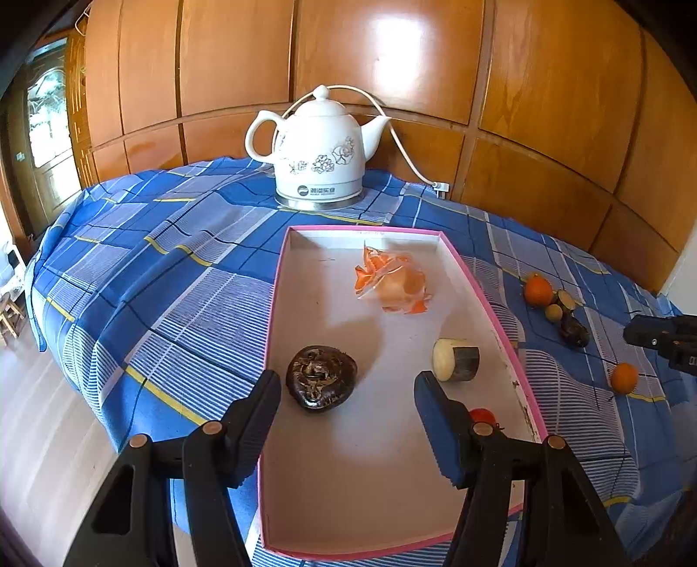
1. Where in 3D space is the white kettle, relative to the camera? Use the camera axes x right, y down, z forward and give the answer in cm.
(-3.6, -21.1, 33.5)
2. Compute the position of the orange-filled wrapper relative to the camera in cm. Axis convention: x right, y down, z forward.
(3.8, -2.1, 21.4)
